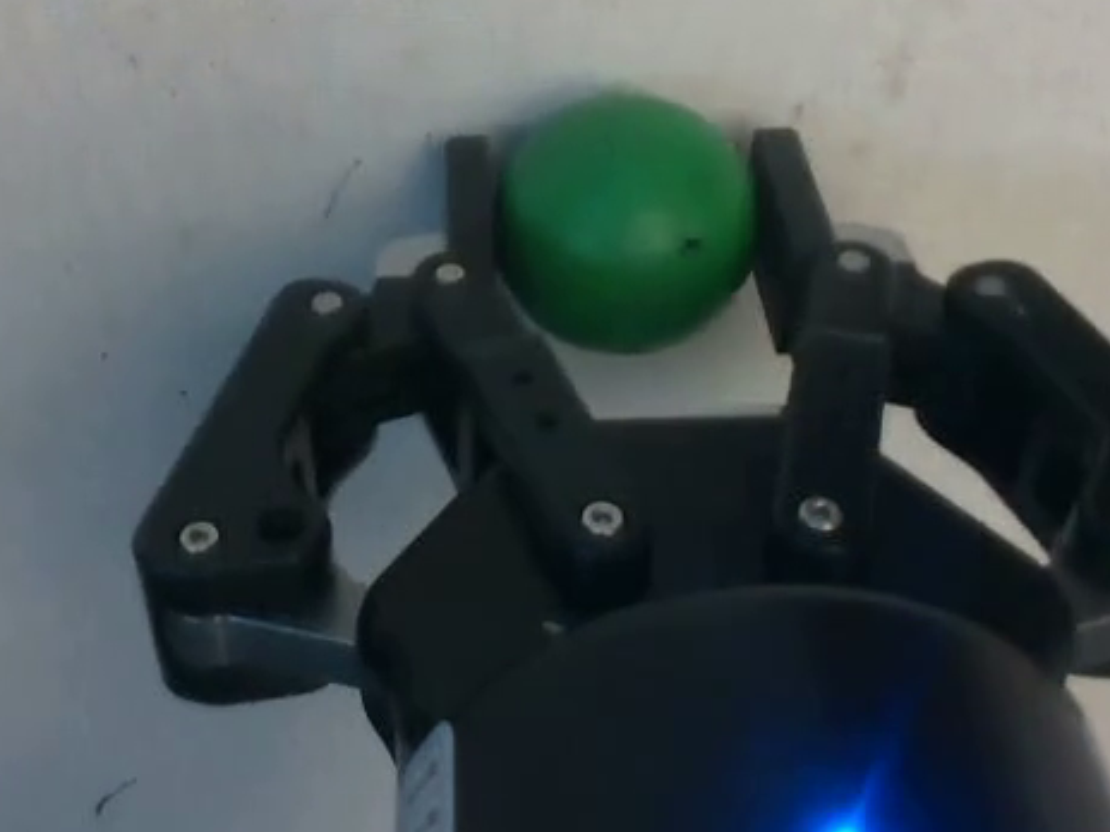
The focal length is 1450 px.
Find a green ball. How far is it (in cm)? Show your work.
Pixel: (619, 221)
Opposite edges: (626, 92), (626, 353)
Apparent span = 353 - 92 = 261 px
Real span: about 4.2 cm
Depth = focal length * real span / apparent span = 1450 * 4.2 / 261 = 23.3 cm
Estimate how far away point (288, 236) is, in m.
0.262
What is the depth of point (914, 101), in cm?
25.4
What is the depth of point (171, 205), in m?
0.257
